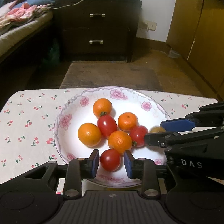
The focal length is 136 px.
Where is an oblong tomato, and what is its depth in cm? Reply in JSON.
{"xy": [107, 126], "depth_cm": 19.8}
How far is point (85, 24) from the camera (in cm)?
69.7
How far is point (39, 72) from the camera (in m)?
0.576
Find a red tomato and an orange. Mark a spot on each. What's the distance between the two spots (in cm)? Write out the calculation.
Red tomato: pixel (110, 160), depth ≈ 16.4 cm
Orange: pixel (119, 141), depth ≈ 17.6 cm
Gap in the image plane ≈ 2.5 cm
Depth gap = 17.6 - 16.4 = 1.2 cm
Total distance = √(gap in the image plane² + depth gap²) = √(2.5² + 1.2²) = 2.8 cm
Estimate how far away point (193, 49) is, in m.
0.794
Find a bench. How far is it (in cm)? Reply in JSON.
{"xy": [13, 126], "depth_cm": 21.0}
